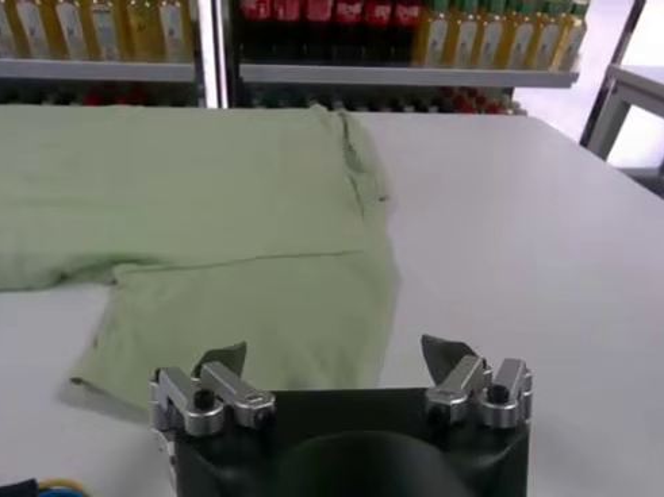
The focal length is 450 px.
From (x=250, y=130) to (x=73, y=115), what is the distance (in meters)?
0.218

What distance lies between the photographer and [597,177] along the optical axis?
0.496 m

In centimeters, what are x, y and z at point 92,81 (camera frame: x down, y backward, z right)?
(-44.0, -117.1, -63.2)

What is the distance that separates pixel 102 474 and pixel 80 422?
1.32 inches

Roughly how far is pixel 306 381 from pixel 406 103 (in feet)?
4.086

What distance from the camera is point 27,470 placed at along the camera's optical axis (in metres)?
0.197

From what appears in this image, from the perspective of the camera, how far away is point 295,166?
1.547 ft

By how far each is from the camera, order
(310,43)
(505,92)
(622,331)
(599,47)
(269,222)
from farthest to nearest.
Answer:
1. (599,47)
2. (505,92)
3. (310,43)
4. (269,222)
5. (622,331)

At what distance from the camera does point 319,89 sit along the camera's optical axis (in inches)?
51.53

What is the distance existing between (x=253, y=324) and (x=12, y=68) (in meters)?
1.059

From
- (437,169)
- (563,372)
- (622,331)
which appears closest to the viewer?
(563,372)

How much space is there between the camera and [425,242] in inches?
14.74

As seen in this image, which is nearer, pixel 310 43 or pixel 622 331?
pixel 622 331

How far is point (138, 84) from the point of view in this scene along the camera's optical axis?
1204 millimetres

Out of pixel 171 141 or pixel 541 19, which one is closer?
pixel 171 141

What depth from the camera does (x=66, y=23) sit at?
37.83 inches

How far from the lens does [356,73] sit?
3.579 ft

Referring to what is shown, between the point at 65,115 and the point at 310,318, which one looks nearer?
the point at 310,318

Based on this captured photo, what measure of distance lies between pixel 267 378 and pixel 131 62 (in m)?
1.000

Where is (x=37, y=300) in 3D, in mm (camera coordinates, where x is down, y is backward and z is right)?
(34, -285, -191)

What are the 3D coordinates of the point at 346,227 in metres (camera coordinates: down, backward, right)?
(-0.017, -0.376, 0.012)

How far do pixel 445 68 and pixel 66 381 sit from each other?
1127 mm

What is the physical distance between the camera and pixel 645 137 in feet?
7.005
